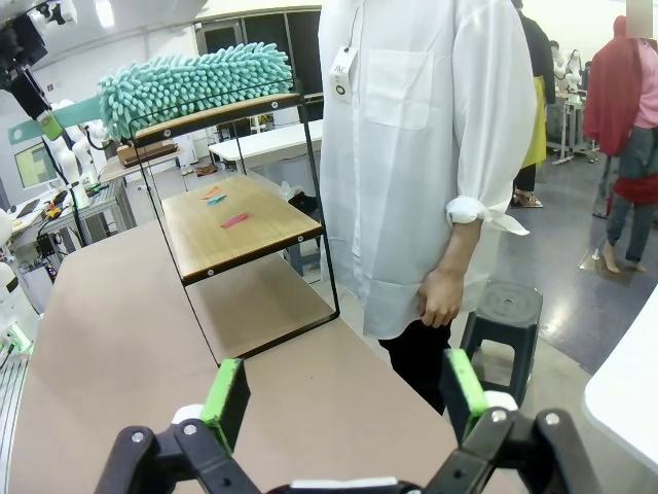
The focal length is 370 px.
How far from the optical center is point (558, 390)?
1.197 meters

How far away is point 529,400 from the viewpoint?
1200 mm

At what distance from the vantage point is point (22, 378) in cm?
70.6

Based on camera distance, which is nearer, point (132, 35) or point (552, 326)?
point (552, 326)

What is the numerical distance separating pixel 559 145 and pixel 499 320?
11.903 feet

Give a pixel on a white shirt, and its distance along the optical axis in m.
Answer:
[411, 153], 0.600 m

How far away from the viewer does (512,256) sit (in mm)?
2094

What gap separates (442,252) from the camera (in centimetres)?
68.4

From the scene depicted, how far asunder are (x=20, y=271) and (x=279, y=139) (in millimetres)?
2102

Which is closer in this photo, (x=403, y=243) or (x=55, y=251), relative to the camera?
(x=403, y=243)

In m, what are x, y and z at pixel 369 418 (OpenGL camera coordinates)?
(0.048, -0.193, -0.410)

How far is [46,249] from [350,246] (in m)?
2.406

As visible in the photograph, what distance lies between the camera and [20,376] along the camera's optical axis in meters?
0.714

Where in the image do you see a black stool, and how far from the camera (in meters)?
(503, 309), 1.190 meters

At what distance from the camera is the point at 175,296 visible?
708mm

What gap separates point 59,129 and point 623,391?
2.668ft

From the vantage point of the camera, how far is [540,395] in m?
1.206

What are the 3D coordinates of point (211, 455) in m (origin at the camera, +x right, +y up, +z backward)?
(-0.031, -0.052, -0.084)

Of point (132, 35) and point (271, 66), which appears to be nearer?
point (271, 66)
